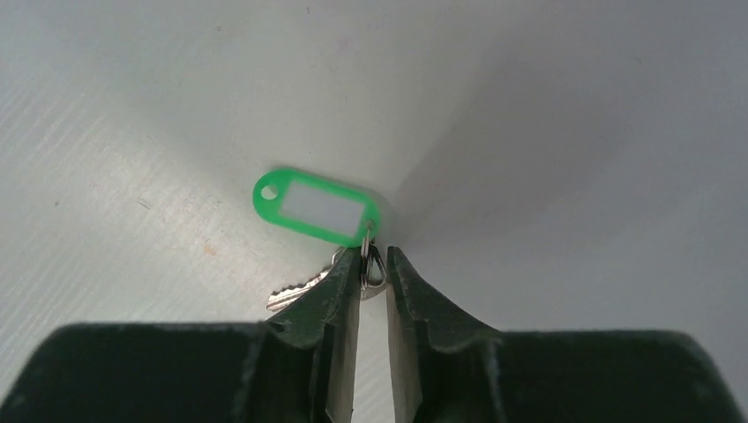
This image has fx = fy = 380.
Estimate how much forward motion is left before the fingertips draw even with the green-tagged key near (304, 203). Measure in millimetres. Roughly 17 millimetres
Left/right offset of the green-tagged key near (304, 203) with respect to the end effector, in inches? Left: 1 inch
